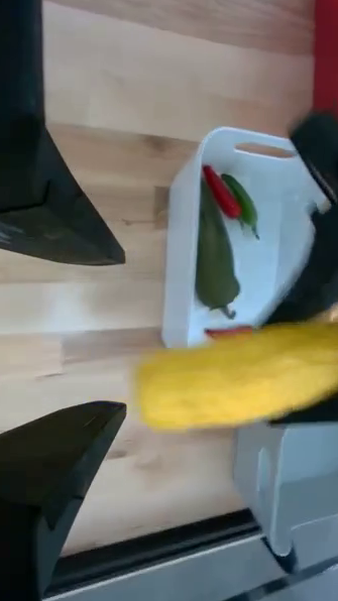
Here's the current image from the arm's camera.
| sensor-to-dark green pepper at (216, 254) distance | 28.7 cm. |
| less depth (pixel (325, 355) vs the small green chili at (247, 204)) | Pixel (325, 355). |
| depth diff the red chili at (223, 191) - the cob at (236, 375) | 17.3 cm. |
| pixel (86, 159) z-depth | 27.7 cm. |
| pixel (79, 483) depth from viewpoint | 7.1 cm. |
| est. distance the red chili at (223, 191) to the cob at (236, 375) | 21.8 cm. |
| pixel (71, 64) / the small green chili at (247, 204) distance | 19.1 cm. |
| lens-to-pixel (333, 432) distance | 41.6 cm. |
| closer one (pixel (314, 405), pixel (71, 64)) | Pixel (314, 405). |
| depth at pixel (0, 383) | 27.8 cm. |
